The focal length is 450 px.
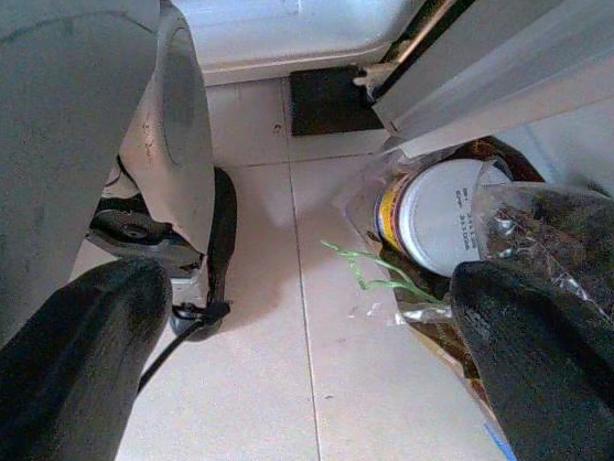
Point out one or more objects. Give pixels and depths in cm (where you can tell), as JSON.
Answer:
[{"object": "tiled floor", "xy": [272, 420], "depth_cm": 57.1}, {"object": "plastic bag", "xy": [566, 237]}]

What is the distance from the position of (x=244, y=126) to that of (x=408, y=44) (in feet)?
0.765

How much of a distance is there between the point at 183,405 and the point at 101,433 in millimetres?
552

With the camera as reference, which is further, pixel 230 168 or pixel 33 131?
pixel 230 168

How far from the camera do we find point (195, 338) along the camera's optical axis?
561 millimetres

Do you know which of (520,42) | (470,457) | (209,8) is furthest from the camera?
(470,457)

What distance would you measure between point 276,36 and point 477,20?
9.50 inches

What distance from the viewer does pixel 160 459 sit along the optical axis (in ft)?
1.883

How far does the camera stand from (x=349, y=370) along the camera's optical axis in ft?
1.864

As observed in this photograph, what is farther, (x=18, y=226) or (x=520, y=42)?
(x=520, y=42)

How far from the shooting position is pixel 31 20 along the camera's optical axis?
96mm

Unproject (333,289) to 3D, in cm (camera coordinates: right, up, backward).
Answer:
(3.4, -7.6, -57.3)

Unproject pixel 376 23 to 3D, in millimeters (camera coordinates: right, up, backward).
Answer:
(64, 190, -414)

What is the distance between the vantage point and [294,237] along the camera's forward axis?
574 mm

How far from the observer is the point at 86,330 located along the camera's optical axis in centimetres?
6.6

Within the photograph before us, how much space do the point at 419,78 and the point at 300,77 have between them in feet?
0.626

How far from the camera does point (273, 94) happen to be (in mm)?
537

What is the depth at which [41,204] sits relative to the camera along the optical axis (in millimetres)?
96
